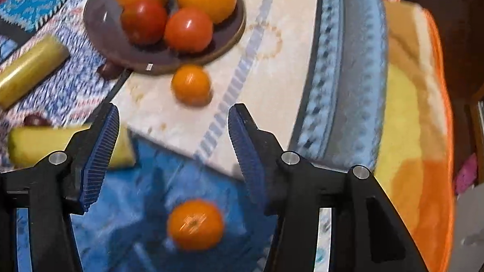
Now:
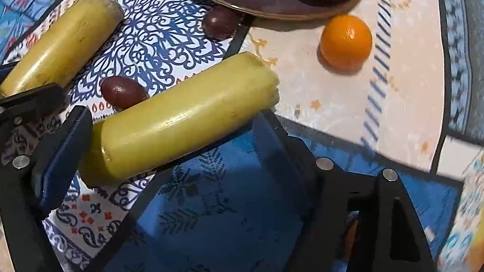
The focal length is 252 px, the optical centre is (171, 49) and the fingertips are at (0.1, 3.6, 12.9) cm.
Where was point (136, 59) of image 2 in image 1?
[58, 90]
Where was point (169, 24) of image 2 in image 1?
[82, 68]
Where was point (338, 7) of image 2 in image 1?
[199, 58]
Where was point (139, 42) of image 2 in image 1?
[62, 79]
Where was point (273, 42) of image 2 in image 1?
[144, 83]
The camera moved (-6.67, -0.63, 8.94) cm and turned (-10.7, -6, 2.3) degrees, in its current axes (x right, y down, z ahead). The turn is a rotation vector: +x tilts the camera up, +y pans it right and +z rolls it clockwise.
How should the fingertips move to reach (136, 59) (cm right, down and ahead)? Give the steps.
In image 1: (58, 90)
Lens distortion: too large to triangulate
Depth ≈ 16.4 cm
Right of the camera = (x − centre x) × depth / focal length = (136 − 171) × 16.4 / 252 = -2.3 cm
Down from the camera = (y − centre y) × depth / focal length = (59 − 49) × 16.4 / 252 = 0.7 cm
Offset = (right, down, depth) − fingertips = (-2.3, 0.7, 16.4) − (0.1, 3.6, 12.9) = (-2.4, -2.9, 3.5) cm
Between the fingers? no
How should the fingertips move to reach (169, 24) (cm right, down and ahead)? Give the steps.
In image 1: (82, 68)
Lens distortion: too large to triangulate
Depth ≈ 17.5 cm
Right of the camera = (x − centre x) × depth / focal length = (169 − 171) × 17.5 / 252 = -0.1 cm
Down from the camera = (y − centre y) × depth / focal length = (24 − 49) × 17.5 / 252 = -1.7 cm
Offset = (right, down, depth) − fingertips = (-0.1, -1.7, 17.5) − (0.1, 3.6, 12.9) = (-0.2, -5.3, 4.6) cm
Between the fingers? no
